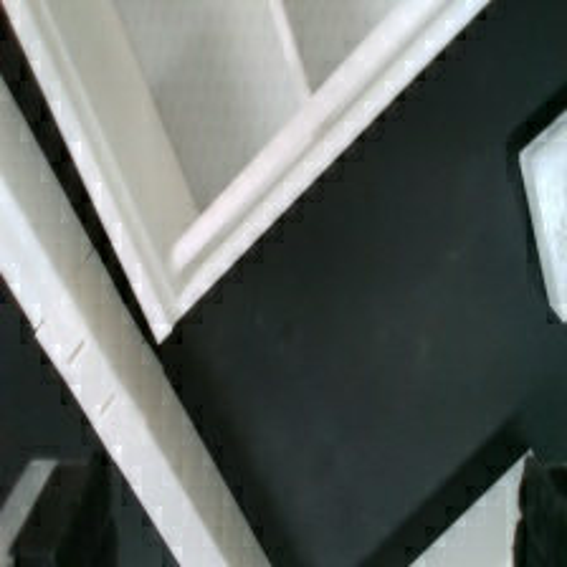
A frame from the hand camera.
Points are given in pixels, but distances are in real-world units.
Work out how far point (203, 155) is from point (246, 436).
9.5 centimetres

Which of these two is further from the camera: point (224, 267), point (403, 469)?
point (403, 469)

which is deeper point (310, 198) or point (246, 436)
point (246, 436)

Out of point (332, 386) and point (203, 155), which is closer in?
point (203, 155)

What's the z-distance of point (370, 401) from the camera?
22.9 centimetres

Q: distance between point (332, 386) and point (224, 267)?
9.9 centimetres

